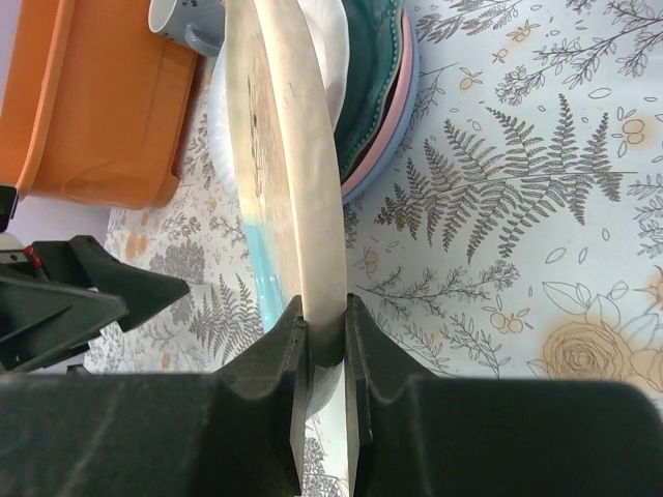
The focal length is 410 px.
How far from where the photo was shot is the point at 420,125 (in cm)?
29.7

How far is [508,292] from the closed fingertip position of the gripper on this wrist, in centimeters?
14.1

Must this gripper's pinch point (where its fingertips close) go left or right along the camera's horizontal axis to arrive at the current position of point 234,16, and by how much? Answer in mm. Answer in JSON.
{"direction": "left", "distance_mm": 51}

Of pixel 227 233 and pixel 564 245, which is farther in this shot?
pixel 227 233

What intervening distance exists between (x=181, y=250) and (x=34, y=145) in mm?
187

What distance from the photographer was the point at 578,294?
0.217m

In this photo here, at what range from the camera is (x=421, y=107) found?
299 millimetres

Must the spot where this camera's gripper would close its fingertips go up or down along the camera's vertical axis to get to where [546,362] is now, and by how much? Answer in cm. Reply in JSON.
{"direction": "down", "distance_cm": 4.2}

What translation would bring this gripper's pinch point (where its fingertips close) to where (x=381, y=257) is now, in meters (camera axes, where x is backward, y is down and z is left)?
(-0.157, -0.016, -0.039)

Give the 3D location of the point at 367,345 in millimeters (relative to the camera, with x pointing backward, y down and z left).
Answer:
(-96, 22, -8)

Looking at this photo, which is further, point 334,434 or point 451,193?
point 334,434

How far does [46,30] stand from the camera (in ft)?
1.935

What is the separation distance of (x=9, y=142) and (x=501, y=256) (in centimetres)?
68.7

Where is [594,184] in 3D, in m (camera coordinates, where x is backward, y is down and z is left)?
(-0.218, -0.037, -0.142)

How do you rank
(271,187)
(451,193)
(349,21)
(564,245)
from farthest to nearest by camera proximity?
1. (349,21)
2. (451,193)
3. (564,245)
4. (271,187)

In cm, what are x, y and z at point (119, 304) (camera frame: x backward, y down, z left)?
(-26.3, 3.4, 13.8)

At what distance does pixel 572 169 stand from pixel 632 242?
0.050 metres

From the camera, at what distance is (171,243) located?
53.8 cm

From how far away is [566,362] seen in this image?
21.7 cm

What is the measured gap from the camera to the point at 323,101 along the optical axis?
0.357 ft

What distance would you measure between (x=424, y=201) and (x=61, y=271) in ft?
1.000

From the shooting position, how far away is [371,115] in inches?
10.66

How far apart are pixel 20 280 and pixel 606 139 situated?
1.179 feet

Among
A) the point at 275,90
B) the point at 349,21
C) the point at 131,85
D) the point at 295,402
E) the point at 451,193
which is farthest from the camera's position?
the point at 131,85

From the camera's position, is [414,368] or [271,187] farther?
[271,187]

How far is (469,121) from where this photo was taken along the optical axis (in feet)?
0.891

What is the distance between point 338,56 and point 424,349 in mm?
196
